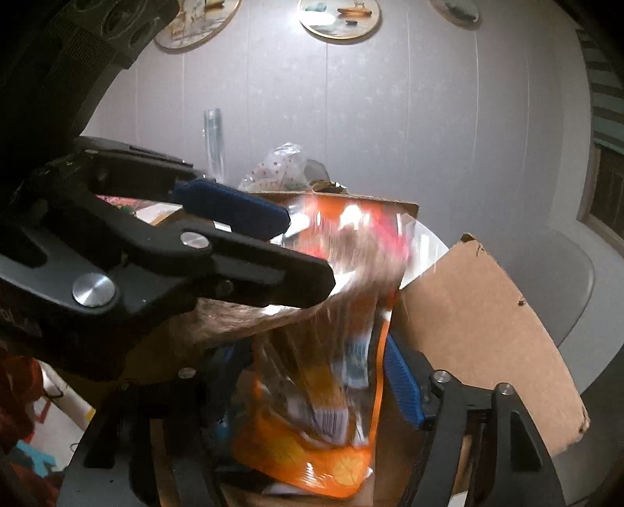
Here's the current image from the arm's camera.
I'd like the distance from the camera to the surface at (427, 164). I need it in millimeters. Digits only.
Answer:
1058
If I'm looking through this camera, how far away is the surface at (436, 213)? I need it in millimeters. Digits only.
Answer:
1192
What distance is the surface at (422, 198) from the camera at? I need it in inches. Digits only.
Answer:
46
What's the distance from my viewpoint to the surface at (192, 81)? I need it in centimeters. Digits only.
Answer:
89
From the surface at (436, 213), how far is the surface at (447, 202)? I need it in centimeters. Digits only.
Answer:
9
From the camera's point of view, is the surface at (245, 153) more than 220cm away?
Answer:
no
